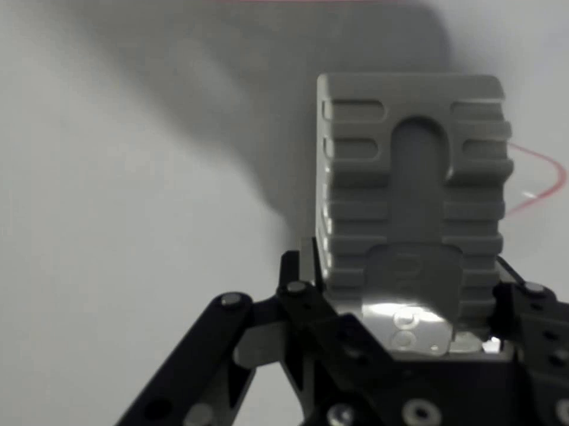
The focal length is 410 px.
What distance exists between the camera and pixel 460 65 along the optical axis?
15.3 cm

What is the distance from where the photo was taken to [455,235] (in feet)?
0.399

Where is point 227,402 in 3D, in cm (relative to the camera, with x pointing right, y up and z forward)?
(-1.4, -4.6, 9.9)

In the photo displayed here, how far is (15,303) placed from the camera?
21.8 cm

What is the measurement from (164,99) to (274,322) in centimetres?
11.1

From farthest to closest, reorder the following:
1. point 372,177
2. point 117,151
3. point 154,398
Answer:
1. point 117,151
2. point 372,177
3. point 154,398

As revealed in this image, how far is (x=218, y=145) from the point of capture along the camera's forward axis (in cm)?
17.9

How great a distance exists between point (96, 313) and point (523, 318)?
0.636ft

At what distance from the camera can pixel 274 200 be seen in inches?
7.17

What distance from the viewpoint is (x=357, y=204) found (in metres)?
0.121

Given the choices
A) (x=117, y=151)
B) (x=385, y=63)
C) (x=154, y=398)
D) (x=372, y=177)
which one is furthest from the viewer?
(x=117, y=151)

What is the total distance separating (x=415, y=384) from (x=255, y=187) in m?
0.120

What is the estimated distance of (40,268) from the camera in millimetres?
210

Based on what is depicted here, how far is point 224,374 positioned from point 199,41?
12.9 cm

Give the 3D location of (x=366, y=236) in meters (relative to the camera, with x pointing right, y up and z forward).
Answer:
(0.025, -0.007, 0.123)

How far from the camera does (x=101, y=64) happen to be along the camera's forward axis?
0.571 ft

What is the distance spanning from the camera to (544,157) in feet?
0.511

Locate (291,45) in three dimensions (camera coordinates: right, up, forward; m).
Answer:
(0.003, 0.066, 0.161)

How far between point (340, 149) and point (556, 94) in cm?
9.7

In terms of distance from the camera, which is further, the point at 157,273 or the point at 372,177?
the point at 157,273

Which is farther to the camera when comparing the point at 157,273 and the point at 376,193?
the point at 157,273

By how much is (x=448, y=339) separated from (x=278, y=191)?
0.092 meters

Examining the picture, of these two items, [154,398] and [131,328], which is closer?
[154,398]
